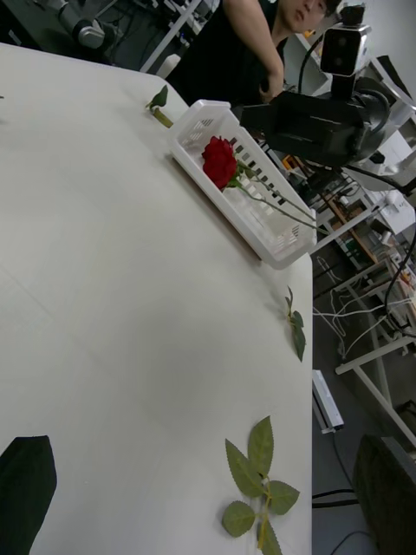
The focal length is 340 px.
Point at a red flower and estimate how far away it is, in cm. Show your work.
Pixel: (220, 162)
Opposite edges: (206, 147), (233, 175)
Size in the image = sqrt((233 - 206)^2 + (175 - 147)^2) = 39 px
Actual size: about 8.4 cm
Distance = focal length * actual size / size in the image = 340 * 8.4 / 39 = 73.2 cm
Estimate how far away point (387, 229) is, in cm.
292.2
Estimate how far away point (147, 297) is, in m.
0.410
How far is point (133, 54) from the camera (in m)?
3.152
